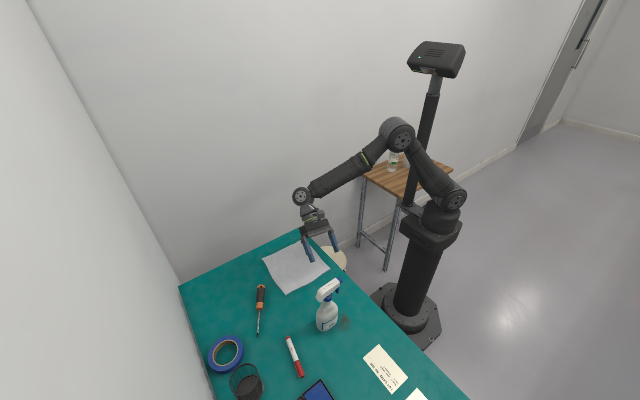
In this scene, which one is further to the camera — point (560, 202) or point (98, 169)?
point (560, 202)

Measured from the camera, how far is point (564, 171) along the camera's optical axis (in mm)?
3206

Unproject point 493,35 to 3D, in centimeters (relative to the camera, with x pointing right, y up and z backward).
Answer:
(134.4, 127.4, -204.7)

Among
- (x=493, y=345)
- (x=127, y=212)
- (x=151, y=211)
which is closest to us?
(x=127, y=212)

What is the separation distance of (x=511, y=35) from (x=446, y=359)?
8.358 ft

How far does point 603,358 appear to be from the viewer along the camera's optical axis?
61.14 inches

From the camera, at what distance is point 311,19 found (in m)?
1.15

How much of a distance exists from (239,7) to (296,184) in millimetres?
877

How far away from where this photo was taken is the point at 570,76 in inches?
143.50

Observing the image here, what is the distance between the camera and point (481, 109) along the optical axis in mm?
2535

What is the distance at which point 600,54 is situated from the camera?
377.2 centimetres

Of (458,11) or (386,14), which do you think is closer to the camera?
(386,14)

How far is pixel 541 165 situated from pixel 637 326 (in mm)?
2182

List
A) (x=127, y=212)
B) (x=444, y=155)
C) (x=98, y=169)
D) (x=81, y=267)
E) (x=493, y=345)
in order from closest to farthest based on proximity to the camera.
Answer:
(x=81, y=267) < (x=98, y=169) < (x=127, y=212) < (x=493, y=345) < (x=444, y=155)

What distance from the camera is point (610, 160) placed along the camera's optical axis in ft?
11.16

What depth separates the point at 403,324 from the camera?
1.59m

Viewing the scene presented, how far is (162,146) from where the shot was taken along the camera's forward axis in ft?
3.44

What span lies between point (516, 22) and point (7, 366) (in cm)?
309.0

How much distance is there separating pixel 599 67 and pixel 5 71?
591.9cm

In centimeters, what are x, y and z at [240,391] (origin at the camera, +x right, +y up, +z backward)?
(-24.3, -58.5, -80.7)

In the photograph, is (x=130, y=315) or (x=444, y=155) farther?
(x=444, y=155)

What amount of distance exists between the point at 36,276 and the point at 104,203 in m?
0.41

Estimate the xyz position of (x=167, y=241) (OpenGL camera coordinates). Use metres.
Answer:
(-0.727, -0.198, -1.260)
